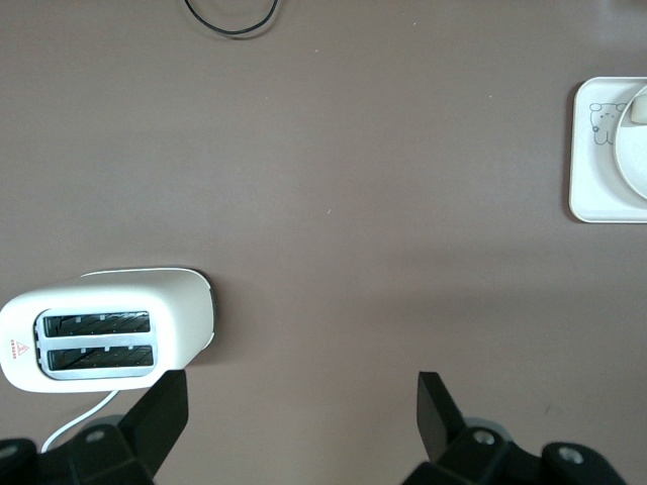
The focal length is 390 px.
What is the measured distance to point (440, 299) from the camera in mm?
623

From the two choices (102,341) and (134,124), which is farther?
(134,124)

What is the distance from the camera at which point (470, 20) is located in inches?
23.35

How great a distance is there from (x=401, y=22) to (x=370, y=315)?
45.5 centimetres

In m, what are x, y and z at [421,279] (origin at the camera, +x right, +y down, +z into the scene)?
(0.149, 0.052, 0.621)

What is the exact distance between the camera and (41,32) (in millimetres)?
591

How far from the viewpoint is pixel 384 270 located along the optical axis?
24.38 inches

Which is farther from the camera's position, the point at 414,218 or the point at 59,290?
the point at 414,218

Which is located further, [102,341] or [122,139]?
[122,139]

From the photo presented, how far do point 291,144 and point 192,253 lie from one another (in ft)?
0.754

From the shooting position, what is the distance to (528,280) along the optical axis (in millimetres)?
621

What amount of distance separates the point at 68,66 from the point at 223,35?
0.798ft

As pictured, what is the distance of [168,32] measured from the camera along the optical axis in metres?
0.592

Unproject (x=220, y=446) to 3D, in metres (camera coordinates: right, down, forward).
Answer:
(-0.173, 0.327, 0.637)

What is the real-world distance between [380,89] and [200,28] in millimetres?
289

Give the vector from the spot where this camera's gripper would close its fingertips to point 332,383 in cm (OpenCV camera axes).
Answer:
(1.9, 15.8, 46.7)

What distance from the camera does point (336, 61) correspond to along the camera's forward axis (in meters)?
0.596

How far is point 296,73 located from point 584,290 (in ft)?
1.870

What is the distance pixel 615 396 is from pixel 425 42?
645 mm

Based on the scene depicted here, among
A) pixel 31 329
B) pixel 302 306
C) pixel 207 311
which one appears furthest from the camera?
pixel 302 306

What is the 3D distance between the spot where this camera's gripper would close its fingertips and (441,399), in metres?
0.062

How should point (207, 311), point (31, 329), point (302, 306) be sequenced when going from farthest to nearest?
point (302, 306), point (207, 311), point (31, 329)

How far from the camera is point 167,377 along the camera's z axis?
14.1cm

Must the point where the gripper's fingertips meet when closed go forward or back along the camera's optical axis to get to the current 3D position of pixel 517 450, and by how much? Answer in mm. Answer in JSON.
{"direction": "back", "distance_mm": 58}

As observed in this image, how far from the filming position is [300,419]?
0.635m

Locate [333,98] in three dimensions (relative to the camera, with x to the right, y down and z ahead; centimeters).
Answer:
(1.0, -22.8, 60.0)

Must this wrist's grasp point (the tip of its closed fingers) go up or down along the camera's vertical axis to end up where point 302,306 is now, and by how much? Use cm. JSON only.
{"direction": "down", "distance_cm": 3.3}
